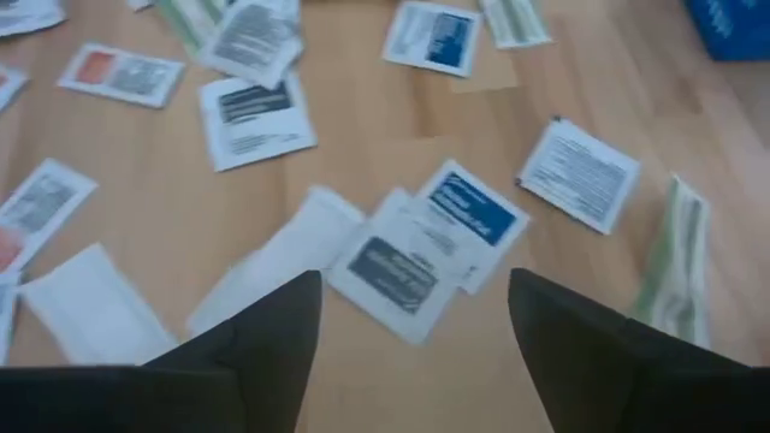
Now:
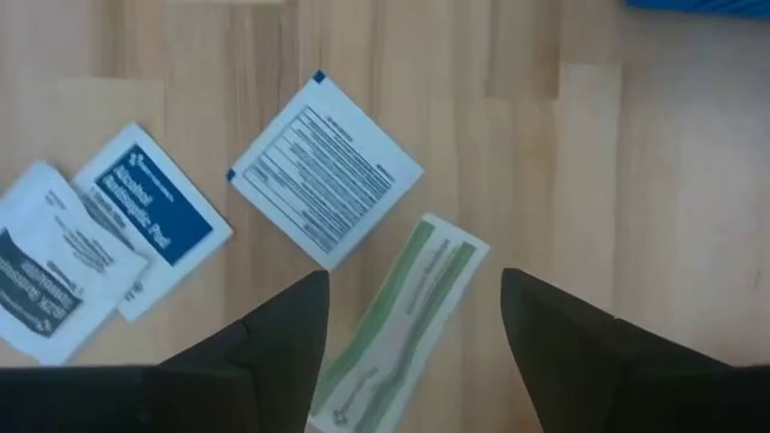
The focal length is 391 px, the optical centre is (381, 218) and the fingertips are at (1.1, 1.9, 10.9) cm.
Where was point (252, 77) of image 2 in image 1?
[514, 125]
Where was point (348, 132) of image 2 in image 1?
[586, 147]
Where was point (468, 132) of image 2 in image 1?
[657, 137]
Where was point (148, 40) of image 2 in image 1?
[444, 114]
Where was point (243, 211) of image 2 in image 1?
[532, 204]
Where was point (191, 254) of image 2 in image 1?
[506, 237]
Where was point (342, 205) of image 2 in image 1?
[599, 190]
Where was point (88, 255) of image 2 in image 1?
[436, 246]
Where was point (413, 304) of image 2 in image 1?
[682, 243]
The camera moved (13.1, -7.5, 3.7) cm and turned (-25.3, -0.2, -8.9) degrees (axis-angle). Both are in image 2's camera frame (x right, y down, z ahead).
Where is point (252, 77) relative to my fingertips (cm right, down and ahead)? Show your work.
Match in image 1: (514, 125)
Lens distortion: small
With the camera's turn undone = (514, 125) rotated by (25.3, 0.2, 8.9) degrees = (577, -64)
Shift in x = 577 - 252 = 325 px
Pixels from centre = 577 - 381 = 196 px
Depth = (focal length * move right - pixels from centre * move ahead) / shift = (391 * 13.1 - 196 * 3.7) / 325 = (5122.1 - 725.2) / 325 = 4396.9 / 325 = 13.5 cm
Right of the camera = (x - centre x) * depth / focal length = (252 - 381) * 13.5 / 391 = -4.5 cm
Down from the camera = (y - centre y) * depth / focal length = (77 - 218) * 13.5 / 391 = -4.9 cm
From the fingertips = (right, down, depth) - fingertips = (-4.5, -4.9, 13.5) - (1.1, 1.9, 10.9) = (-5.6, -6.8, 2.6) cm
Between the fingers? no
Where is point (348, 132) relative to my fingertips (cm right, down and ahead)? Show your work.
Match in image 1: (586, 147)
Lens distortion: small
With the camera's turn undone = (586, 147) rotated by (25.3, 0.2, 8.9) degrees = (651, -18)
Shift in x = 651 - 348 = 303 px
Pixels from centre = 651 - 381 = 270 px
Depth = (focal length * move right - pixels from centre * move ahead) / shift = (391 * 13.1 - 270 * 3.7) / 303 = (5122.1 - 999) / 303 = 4123.1 / 303 = 13.6 cm
Right of the camera = (x - centre x) * depth / focal length = (348 - 381) * 13.6 / 391 = -1.1 cm
Down from the camera = (y - centre y) * depth / focal length = (132 - 218) * 13.6 / 391 = -3.0 cm
From the fingertips = (right, down, depth) - fingertips = (-1.1, -3.0, 13.6) - (1.1, 1.9, 10.9) = (-2.2, -4.9, 2.7) cm
Between the fingers? no
